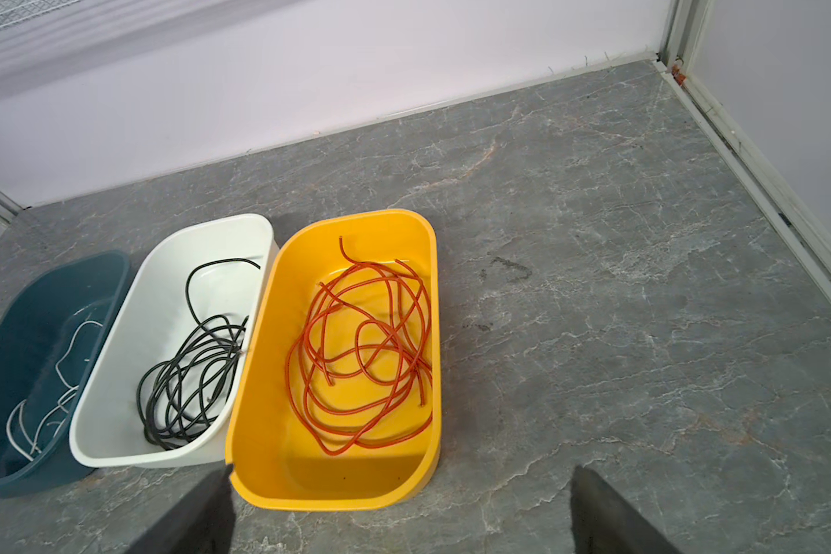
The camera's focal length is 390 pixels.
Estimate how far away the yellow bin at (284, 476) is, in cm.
33.7
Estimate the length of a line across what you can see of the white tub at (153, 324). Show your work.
Real span ≈ 24.9 cm
Edge pixels: (140, 466), (204, 222)
Span in pixels = √((204 − 140)² + (466 − 222)²) = 252 px
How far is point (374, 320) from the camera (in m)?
0.38
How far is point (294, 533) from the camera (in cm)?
30.4
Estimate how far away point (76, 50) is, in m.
0.57
